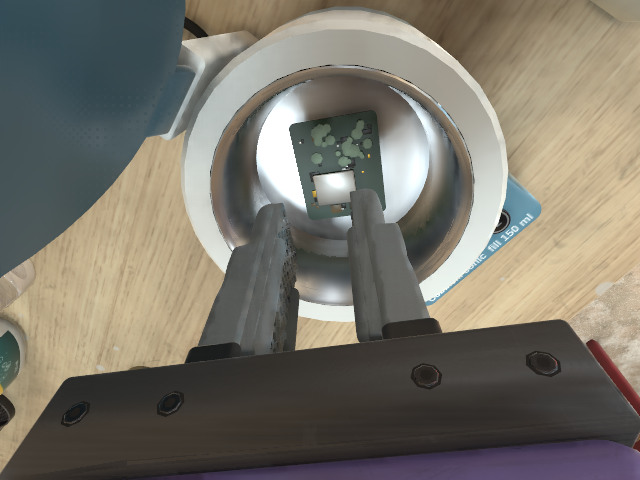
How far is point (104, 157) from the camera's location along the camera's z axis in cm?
13.0

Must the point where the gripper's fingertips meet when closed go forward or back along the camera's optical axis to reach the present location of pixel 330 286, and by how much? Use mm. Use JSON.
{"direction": "forward", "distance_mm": 55}

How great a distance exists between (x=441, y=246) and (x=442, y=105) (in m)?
0.069

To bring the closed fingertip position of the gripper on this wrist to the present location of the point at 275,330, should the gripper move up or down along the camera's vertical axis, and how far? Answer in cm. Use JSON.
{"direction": "down", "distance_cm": 3.2}

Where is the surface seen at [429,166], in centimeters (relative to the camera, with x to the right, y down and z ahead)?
(6.2, -4.2, 21.0)

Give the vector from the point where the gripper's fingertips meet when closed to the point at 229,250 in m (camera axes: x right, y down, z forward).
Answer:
(-0.047, 0.011, 0.035)

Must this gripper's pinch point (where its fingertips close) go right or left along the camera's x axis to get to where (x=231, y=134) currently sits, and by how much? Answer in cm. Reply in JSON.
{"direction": "left", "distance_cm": 3.9}

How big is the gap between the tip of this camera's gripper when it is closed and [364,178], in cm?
7.2

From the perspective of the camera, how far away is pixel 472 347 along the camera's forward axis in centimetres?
6.2

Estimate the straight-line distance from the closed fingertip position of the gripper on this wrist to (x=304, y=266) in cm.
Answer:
6.7

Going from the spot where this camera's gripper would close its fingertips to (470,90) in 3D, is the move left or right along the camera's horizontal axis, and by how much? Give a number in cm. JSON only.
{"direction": "right", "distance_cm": 5.7}

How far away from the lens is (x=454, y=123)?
147mm

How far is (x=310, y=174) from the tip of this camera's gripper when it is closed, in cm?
6.9

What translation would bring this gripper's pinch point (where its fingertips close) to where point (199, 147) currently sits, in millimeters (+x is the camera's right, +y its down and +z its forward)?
(-53, -35, 7)

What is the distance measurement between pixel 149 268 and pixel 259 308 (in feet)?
0.903

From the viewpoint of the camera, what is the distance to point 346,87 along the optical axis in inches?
7.56

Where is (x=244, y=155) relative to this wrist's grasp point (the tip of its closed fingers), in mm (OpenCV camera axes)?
(-41, -39, 41)

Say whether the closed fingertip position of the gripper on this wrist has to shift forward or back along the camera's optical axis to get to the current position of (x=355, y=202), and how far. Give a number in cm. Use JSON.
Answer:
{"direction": "back", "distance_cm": 1.8}

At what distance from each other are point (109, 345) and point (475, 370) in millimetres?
427

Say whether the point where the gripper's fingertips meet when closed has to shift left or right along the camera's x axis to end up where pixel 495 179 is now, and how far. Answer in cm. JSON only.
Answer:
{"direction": "right", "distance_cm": 7.4}
